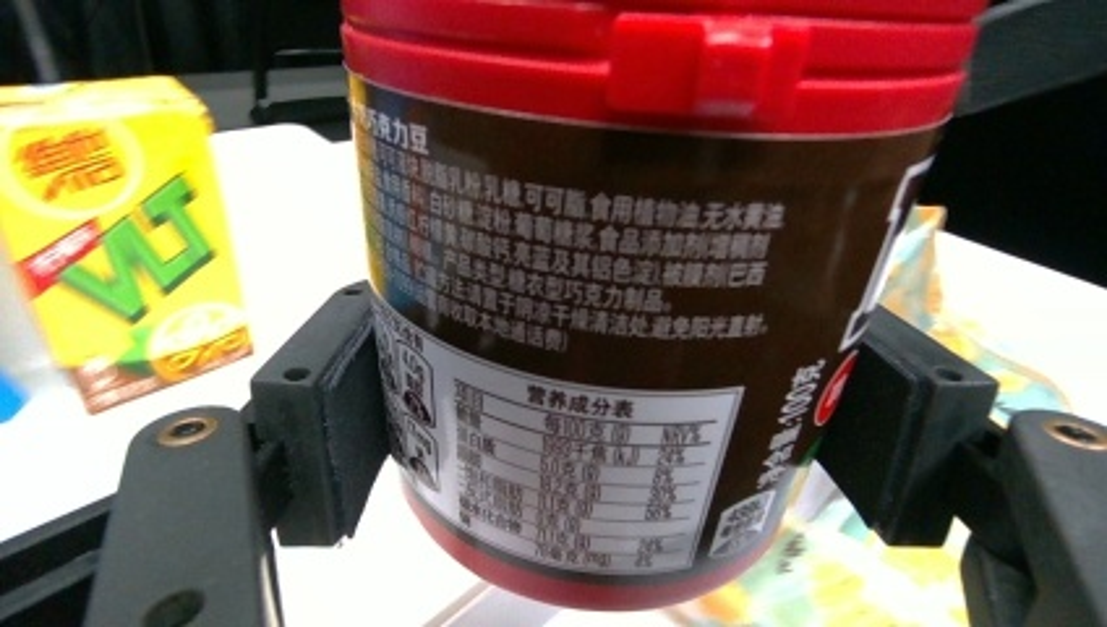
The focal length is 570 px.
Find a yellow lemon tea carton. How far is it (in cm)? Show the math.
Location: (113, 220)
Edges: (87, 83), (143, 392)
Span in the image = √((143 − 87)² + (392 − 83)²) = 314 px
True span ≈ 11.1 cm
Distance from the camera = focal length × true span / span in the image = 570 × 11.1 / 314 = 20.1 cm
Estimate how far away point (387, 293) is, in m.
0.07
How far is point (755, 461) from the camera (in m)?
0.07
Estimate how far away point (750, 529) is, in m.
0.07
